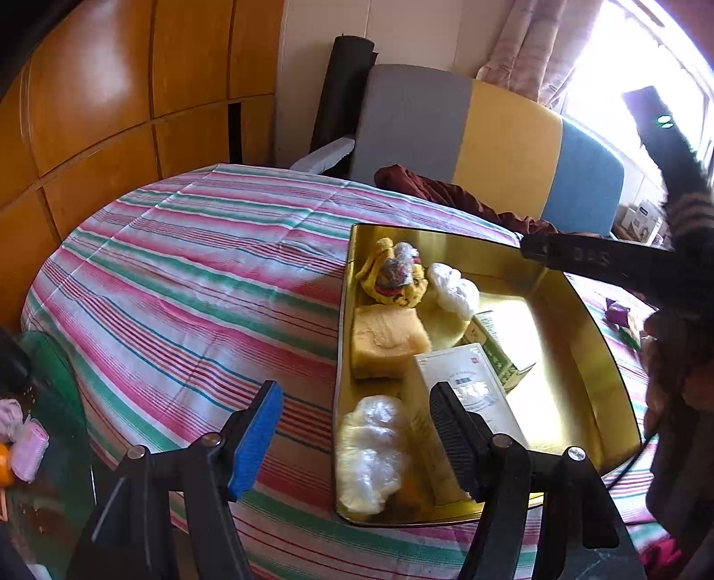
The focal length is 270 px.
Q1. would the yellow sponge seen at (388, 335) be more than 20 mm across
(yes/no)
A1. yes

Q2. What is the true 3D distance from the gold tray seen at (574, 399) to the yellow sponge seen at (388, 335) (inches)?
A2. 8.6 in

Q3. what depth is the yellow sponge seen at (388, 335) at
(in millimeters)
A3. About 201 mm.

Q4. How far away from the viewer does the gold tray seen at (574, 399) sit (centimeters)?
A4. That's 20.8 cm.

